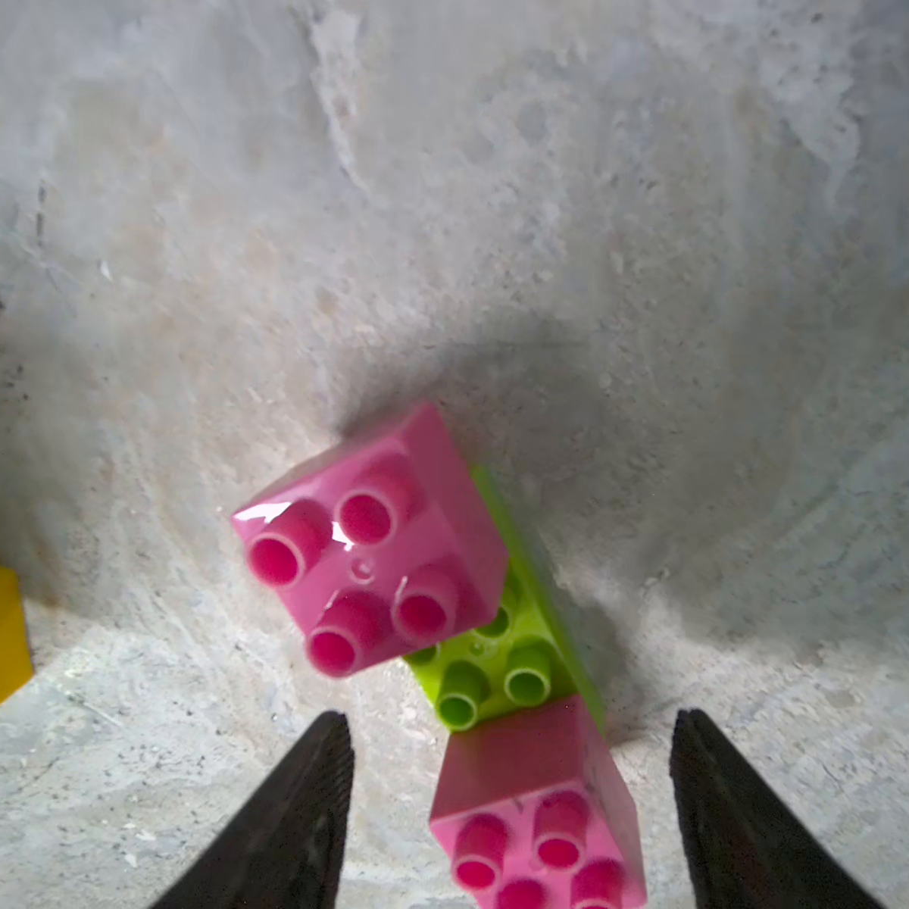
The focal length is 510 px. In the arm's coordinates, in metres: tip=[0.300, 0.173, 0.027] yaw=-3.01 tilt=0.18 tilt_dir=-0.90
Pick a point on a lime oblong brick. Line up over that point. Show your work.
Lime oblong brick: pixel (495, 661)
Going straight down, the gripper lands at: (507, 740)
Gap right in the image ≈ -0.003 m
Gap up in the image ≈ 0.008 m
Image right, in the arm's axes = (cos(yaw), sin(yaw)) = (cos(-3.01), sin(-3.01)) = (-0.991, -0.131)
Image up, in the arm's axes = (-sin(yaw), cos(yaw)) = (0.131, -0.991)
Move = gap right × image right + gap up × image up = -0.003 × (-0.991, -0.131) + 0.008 × (0.131, -0.991) = (0.004, -0.008) m
Goal = tip + move = (0.300, 0.173) + (0.004, -0.008) = (0.304, 0.165) m
Length of the move = √(0.004² + (-0.008)²) = 0.009 m
Lined up before moving (within 0.02 m)? 0.009 < 0.02, so yes
